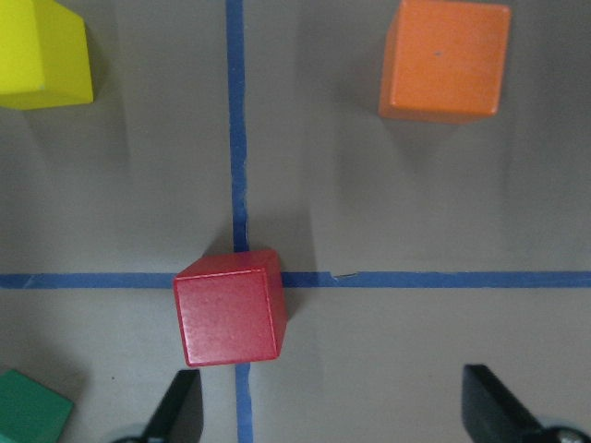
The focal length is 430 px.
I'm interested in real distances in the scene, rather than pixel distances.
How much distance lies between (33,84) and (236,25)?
11.1 cm

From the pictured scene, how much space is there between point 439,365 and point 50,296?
0.249 m

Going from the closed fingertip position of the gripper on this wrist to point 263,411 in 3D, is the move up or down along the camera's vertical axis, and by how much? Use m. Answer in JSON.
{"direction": "down", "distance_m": 0.064}

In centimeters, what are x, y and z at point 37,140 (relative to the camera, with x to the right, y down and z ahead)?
(-16.1, -4.8, 26.0)

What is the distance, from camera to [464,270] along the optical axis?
255 mm

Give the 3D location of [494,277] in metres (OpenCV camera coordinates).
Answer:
(0.115, 0.035, 0.254)

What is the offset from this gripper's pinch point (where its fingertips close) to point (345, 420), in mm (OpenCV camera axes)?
(18, 68, 111)

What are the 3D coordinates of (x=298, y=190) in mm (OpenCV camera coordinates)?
(-1, -17, 255)

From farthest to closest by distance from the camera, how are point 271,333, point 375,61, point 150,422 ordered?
point 375,61
point 271,333
point 150,422

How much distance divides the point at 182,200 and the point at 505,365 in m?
0.221

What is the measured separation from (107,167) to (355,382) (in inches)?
7.99

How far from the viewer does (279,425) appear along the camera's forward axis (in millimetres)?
274

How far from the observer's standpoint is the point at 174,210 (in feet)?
0.857

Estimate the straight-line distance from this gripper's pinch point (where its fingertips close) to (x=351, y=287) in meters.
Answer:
0.104

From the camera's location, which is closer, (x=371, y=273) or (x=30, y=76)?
(x=30, y=76)

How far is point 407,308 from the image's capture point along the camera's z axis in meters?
0.259

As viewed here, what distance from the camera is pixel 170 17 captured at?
246mm

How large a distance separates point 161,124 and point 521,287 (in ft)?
0.773

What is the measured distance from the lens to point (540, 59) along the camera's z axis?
23.8 centimetres

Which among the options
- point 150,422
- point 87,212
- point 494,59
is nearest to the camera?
point 150,422

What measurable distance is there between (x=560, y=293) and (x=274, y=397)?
0.185 m

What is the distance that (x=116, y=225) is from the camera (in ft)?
0.868

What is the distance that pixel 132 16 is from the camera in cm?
24.6

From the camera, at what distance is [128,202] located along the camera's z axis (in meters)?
0.262

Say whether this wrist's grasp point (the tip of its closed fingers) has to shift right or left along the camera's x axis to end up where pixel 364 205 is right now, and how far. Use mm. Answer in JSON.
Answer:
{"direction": "right", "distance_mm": 27}

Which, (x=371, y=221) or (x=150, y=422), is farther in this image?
(x=371, y=221)

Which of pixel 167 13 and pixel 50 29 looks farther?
pixel 167 13
